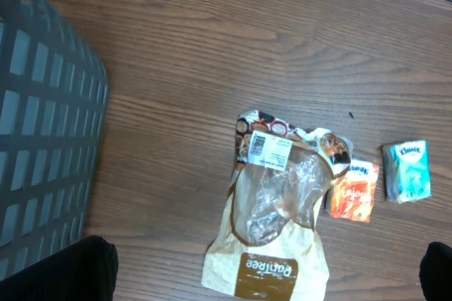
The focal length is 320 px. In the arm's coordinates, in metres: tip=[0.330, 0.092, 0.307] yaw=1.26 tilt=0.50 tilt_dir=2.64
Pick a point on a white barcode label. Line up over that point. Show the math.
White barcode label: pixel (270, 147)
Spot straight below the gripper: (239, 178)
Gap right in the picture ≈ 0.035 m
Gap up in the picture ≈ 0.039 m
Picture right, in the arm's axes = (cos(yaw), sin(yaw)) = (cos(1.26), sin(1.26)) = (0.306, 0.952)
Picture up, in the arm's axes = (-sin(yaw), cos(yaw)) = (-0.952, 0.306)
Move = gap right × picture right + gap up × picture up = 0.035 × (0.306, 0.952) + 0.039 × (-0.952, 0.306) = (-0.026, 0.045) m
Target = tip + move = (0.330, 0.092) + (-0.026, 0.045) = (0.304, 0.137) m
Length of the move = √((-0.026)² + 0.045²) = 0.052 m
Lined up to begin with (within 0.02 m)? 0.052 ≥ 0.02, so no
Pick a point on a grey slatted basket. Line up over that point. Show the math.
Grey slatted basket: pixel (28, 82)
Spot straight below the gripper: (239, 178)
Gap right in the picture ≈ -0.141 m
Gap up in the picture ≈ 0.074 m
Picture right, in the arm's axes = (cos(yaw), sin(yaw)) = (cos(1.26), sin(1.26)) = (0.306, 0.952)
Picture up, in the arm's axes = (-sin(yaw), cos(yaw)) = (-0.952, 0.306)
Move = gap right × picture right + gap up × picture up = -0.141 × (0.306, 0.952) + 0.074 × (-0.952, 0.306) = (-0.114, -0.112) m
Target = tip + move = (0.330, 0.092) + (-0.114, -0.112) = (0.216, -0.020) m
Length of the move = √((-0.114)² + (-0.112)²) = 0.160 m
Lined up to begin with (within 0.02 m)? 0.160 ≥ 0.02, so no
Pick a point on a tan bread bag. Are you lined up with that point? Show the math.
Tan bread bag: pixel (266, 263)
Spot straight below the gripper: (239, 178)
Gap right in the picture ≈ 0.031 m
Gap up in the picture ≈ -0.098 m
Picture right, in the arm's axes = (cos(yaw), sin(yaw)) = (cos(1.26), sin(1.26)) = (0.306, 0.952)
Picture up, in the arm's axes = (-sin(yaw), cos(yaw)) = (-0.952, 0.306)
Move = gap right × picture right + gap up × picture up = 0.031 × (0.306, 0.952) + (-0.098) × (-0.952, 0.306) = (0.103, 0.000) m
Target = tip + move = (0.330, 0.092) + (0.103, 0.000) = (0.433, 0.092) m
Length of the move = √(0.103² + 0.000²) = 0.103 m
Lined up (within 0.02 m)? 0.103 ≥ 0.02, so no
